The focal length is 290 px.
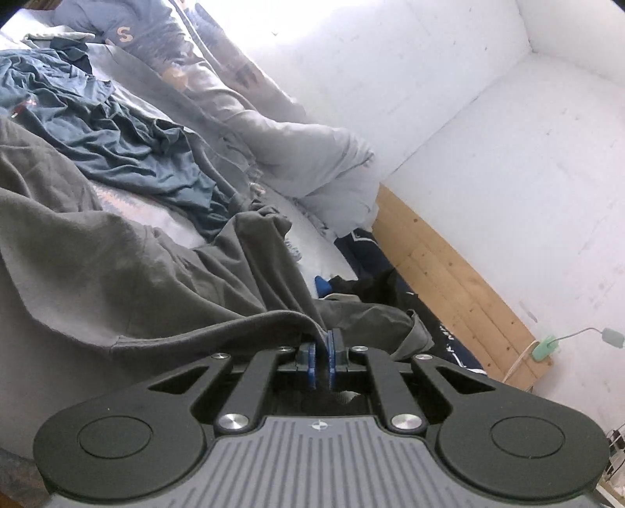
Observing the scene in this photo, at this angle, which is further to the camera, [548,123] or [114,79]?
[548,123]

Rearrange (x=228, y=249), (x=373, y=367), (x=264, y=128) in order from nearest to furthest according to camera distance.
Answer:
(x=373, y=367), (x=228, y=249), (x=264, y=128)

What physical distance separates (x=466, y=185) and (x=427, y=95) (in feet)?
2.133

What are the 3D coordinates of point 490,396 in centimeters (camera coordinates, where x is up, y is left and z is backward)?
(-3.5, -4.6, -6.5)

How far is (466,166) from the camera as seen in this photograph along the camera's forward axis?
1452 millimetres

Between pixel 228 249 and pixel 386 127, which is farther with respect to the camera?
pixel 386 127

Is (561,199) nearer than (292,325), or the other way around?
(292,325)

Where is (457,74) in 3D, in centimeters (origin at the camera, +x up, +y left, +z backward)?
(128.3, -89.5, -145.7)

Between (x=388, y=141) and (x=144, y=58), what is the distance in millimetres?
1455

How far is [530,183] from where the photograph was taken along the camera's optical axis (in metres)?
1.156

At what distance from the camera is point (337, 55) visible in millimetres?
1205

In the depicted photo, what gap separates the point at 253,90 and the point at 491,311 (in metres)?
1.230

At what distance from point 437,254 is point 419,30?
1322 mm

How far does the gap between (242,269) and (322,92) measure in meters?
1.399

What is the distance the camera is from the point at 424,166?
164.0cm

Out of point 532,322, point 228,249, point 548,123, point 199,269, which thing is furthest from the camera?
point 548,123

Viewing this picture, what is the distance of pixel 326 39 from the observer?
113.0 cm

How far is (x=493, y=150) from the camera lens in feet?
4.482

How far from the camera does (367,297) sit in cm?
52.3

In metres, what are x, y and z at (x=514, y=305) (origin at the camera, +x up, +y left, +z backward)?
(-0.154, -0.813, -1.039)

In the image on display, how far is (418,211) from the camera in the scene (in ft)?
5.056

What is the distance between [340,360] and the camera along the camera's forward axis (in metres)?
0.103

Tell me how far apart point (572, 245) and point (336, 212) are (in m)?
1.071
